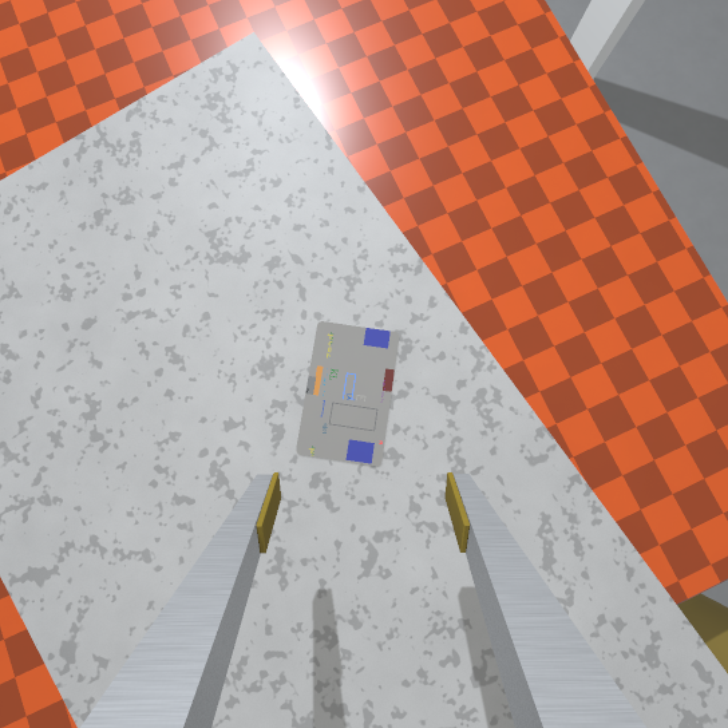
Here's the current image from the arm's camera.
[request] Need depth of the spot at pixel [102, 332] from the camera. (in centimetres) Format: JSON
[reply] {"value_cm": 25.2}
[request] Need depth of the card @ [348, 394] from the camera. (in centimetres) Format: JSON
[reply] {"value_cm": 24.3}
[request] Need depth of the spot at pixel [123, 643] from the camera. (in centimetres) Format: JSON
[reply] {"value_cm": 22.4}
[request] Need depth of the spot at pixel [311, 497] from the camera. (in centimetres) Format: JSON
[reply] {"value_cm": 23.5}
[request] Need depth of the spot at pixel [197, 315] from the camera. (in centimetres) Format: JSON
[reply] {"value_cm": 25.3}
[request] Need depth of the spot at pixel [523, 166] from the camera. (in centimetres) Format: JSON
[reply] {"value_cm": 26.7}
